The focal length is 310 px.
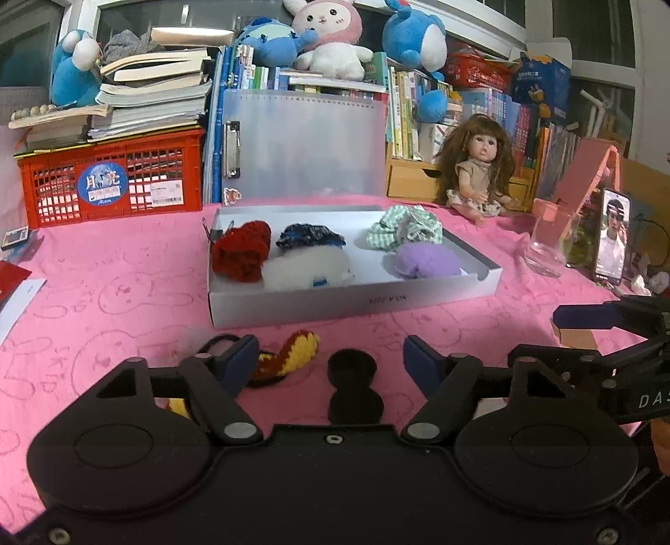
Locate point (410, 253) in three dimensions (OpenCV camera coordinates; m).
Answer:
(0.084, -0.012, 0.334)

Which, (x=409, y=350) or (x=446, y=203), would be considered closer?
(x=409, y=350)

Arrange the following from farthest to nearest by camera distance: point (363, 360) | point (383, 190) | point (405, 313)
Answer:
point (383, 190), point (405, 313), point (363, 360)

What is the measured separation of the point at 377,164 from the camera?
1.977 ft

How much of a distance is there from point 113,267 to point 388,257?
1.121 ft

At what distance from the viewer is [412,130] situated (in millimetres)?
686

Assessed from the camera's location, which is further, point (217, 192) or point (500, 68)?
point (500, 68)

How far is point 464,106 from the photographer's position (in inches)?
26.12

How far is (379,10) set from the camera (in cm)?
62.6

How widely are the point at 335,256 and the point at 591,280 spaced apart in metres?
0.451

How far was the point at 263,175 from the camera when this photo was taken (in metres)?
0.535

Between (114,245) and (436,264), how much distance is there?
416 mm

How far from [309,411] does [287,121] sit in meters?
0.500

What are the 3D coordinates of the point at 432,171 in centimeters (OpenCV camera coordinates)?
(23.3, -22.0, 69.0)

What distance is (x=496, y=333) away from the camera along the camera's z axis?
0.266m

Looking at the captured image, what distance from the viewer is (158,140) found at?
43.4 centimetres

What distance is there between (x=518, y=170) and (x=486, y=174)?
0.959 feet

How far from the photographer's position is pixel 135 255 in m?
0.340

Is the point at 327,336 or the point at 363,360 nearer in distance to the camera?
the point at 363,360

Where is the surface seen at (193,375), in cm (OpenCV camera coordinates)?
(-4.2, 3.3, 8.2)

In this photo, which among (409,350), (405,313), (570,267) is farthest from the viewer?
(570,267)

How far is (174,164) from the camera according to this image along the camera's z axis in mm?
468

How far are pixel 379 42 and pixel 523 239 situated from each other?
60.8cm
